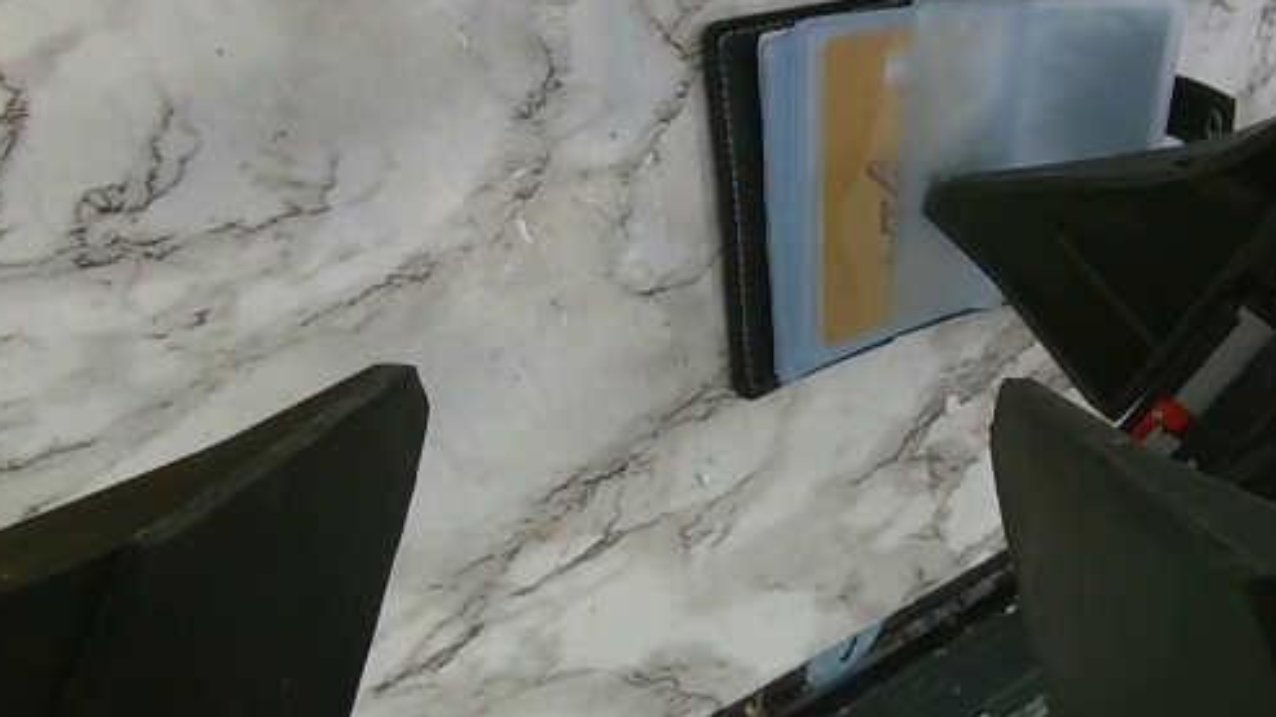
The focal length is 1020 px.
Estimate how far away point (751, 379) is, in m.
0.281
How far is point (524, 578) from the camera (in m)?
0.269
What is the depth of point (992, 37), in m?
0.288
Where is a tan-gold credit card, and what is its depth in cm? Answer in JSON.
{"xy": [863, 63], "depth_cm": 26.6}
